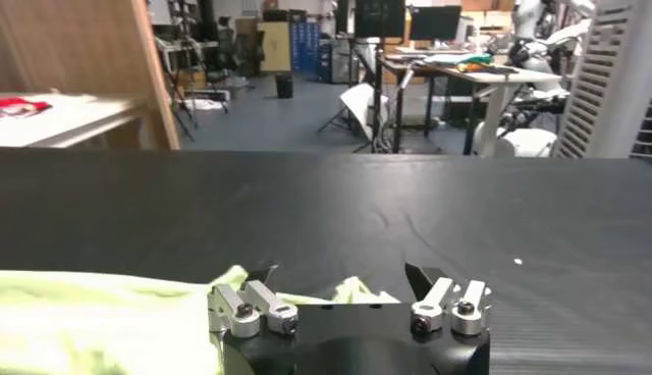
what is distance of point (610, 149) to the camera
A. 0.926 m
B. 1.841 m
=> A.
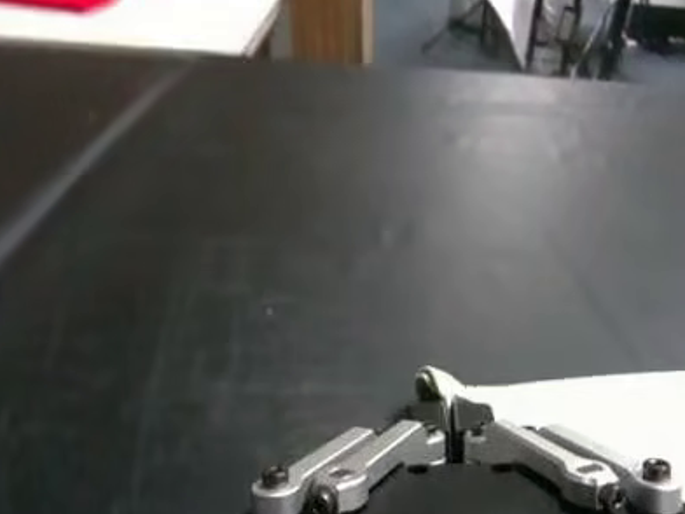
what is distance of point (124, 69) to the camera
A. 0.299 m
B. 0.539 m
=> B.
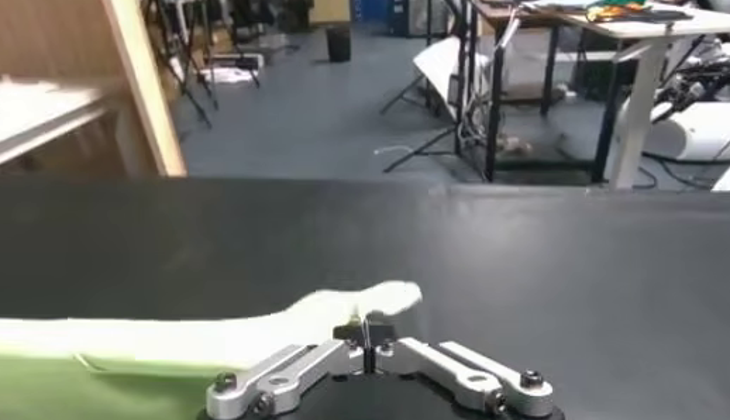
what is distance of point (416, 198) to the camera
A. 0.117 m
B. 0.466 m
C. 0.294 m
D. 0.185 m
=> B.
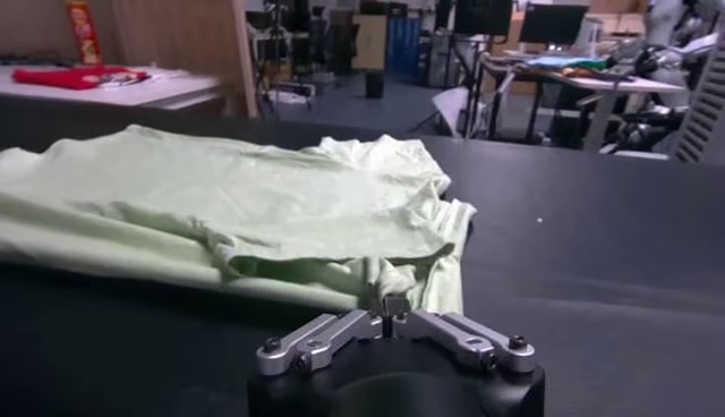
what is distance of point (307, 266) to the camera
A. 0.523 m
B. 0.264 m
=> B.
